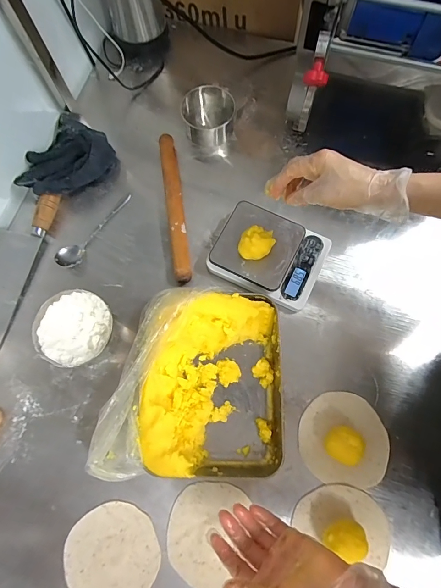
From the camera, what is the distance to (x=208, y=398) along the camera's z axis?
0.514m

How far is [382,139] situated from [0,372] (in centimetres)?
82.2

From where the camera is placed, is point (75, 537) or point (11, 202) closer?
point (75, 537)

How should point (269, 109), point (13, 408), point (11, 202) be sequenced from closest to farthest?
point (13, 408), point (11, 202), point (269, 109)

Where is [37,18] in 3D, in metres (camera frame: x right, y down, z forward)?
(-0.325, -0.489, 0.614)

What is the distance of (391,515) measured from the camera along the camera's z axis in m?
0.470

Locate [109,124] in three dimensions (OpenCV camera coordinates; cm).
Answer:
(-25.4, -39.0, 79.3)

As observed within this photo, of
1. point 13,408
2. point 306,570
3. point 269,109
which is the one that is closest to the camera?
point 306,570

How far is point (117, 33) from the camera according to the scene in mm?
692

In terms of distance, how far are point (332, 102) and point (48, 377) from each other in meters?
0.761

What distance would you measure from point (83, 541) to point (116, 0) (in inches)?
34.61

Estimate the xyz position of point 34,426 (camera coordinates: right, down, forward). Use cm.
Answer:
(-27.9, 19.9, 51.9)

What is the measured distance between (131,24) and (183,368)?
2.142 ft

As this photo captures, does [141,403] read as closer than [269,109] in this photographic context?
Yes

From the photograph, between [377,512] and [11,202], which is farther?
[11,202]

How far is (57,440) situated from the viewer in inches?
20.25

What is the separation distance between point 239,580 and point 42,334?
401 millimetres

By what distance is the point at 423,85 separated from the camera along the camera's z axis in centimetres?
68.7

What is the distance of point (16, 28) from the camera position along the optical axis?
0.522 metres

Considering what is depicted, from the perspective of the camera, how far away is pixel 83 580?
18.07 inches

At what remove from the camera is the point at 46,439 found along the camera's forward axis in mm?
514

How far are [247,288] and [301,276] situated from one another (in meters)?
0.089

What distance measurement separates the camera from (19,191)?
24.57 inches
